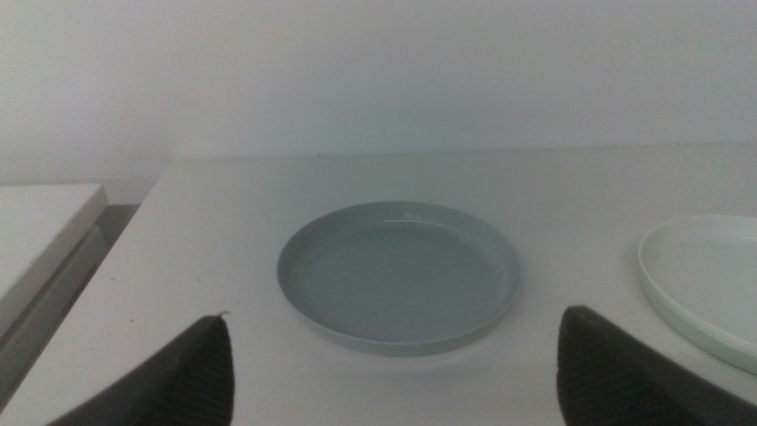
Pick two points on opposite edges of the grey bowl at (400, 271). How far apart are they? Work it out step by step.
Actual size ≈ 18.0 cm
Edge pixels: (279, 278), (518, 278)
Size in the image = 518 − 279 = 239 px
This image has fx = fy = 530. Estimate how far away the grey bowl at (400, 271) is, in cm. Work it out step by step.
Depth = focal length × actual size / size in the image = 530 × 18.0 / 239 = 39.9 cm
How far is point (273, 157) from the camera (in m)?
0.628
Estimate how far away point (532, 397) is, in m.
0.319
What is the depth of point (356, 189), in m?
0.556
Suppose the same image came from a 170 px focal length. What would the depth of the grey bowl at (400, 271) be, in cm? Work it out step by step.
Depth = focal length × actual size / size in the image = 170 × 18.0 / 239 = 12.8 cm
